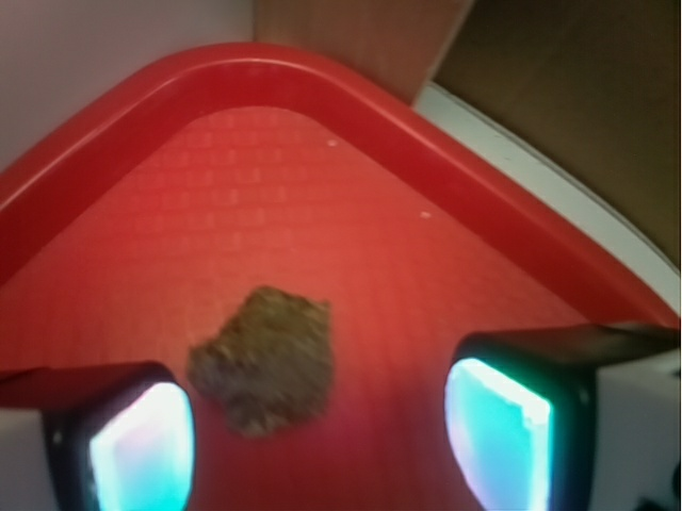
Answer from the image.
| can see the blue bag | No |
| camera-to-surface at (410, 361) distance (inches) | 4.3 |
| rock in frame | Yes |
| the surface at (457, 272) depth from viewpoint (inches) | 4.8 |
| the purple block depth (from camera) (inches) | Not visible |
